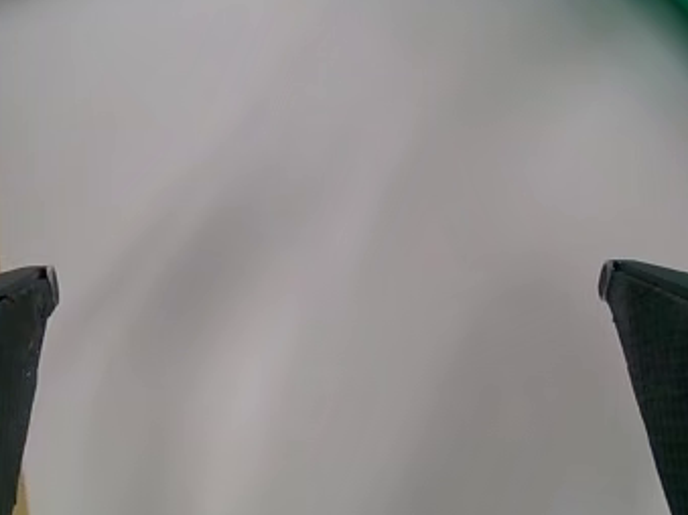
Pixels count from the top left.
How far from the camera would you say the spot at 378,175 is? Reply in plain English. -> Looks like 20.5 cm.
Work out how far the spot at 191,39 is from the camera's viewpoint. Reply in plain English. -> It's roughly 23.7 cm from the lens.
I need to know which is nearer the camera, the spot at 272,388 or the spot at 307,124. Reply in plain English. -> Going with the spot at 272,388.
